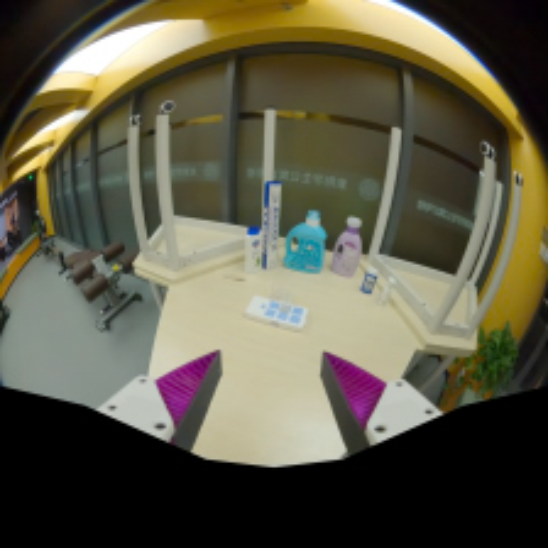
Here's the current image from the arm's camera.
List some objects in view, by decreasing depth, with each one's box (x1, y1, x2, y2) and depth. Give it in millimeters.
1. brown exercise bench: [71, 245, 142, 333], 1082 mm
2. blue detergent bottle: [284, 210, 328, 274], 932 mm
3. purple bottle: [333, 218, 362, 276], 904 mm
4. small white bottle: [245, 225, 262, 274], 866 mm
5. small white bottle: [360, 267, 379, 294], 828 mm
6. small white bottle: [379, 276, 396, 306], 754 mm
7. white pill organizer: [245, 296, 308, 330], 725 mm

